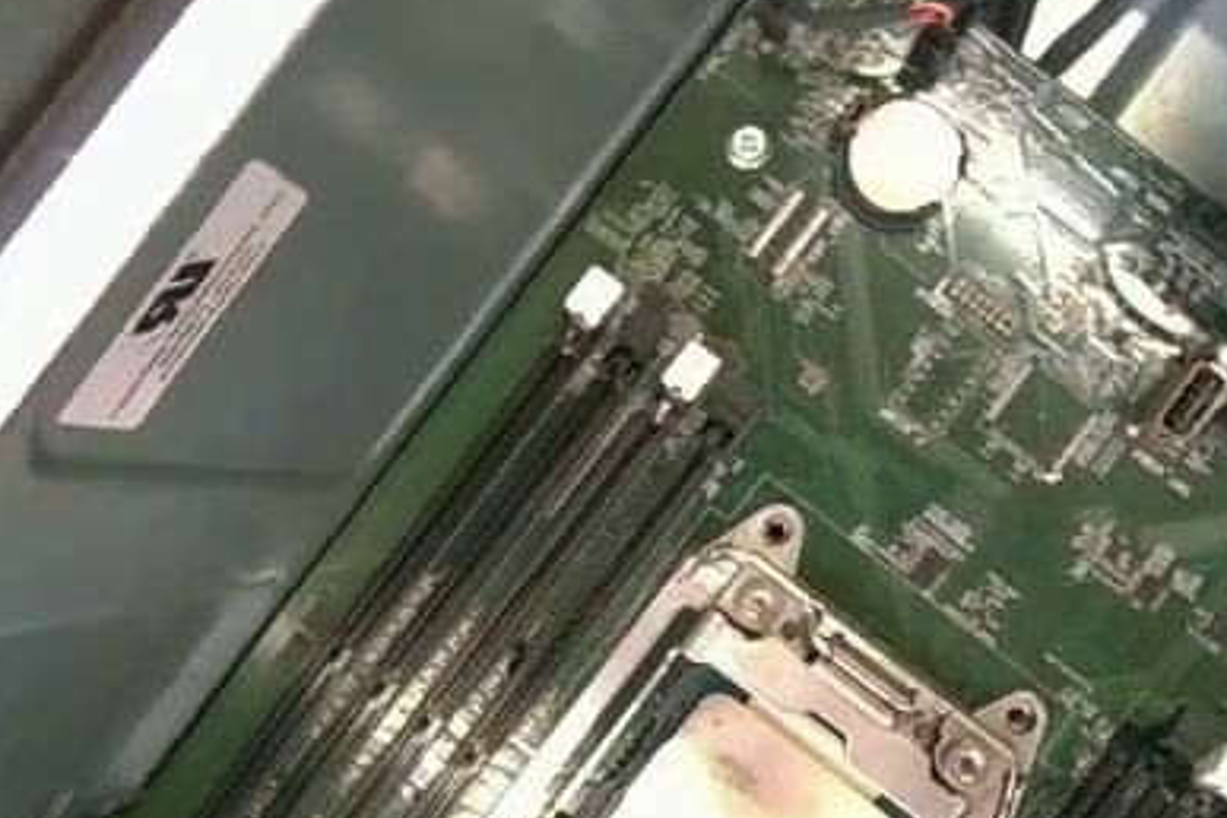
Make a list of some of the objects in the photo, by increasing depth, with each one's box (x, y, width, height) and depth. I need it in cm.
- round silver metal object: [942, 742, 47, 44], 22.2 cm
- round silver metal object: [726, 124, 44, 47], 22.6 cm

